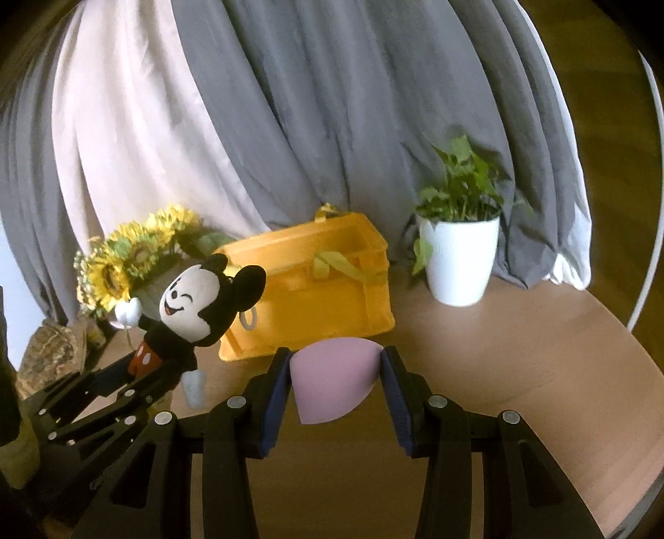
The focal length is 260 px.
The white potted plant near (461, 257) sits 343 millimeters from the camera.
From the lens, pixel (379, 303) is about 363 millimeters away.
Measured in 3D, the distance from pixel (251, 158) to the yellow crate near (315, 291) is 283 millimeters.
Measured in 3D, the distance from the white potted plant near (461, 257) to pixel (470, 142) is 210 millimeters.
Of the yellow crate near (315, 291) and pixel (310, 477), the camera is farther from the yellow crate near (315, 291).
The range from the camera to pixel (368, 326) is 374 millimeters.
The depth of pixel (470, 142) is 346 millimeters.
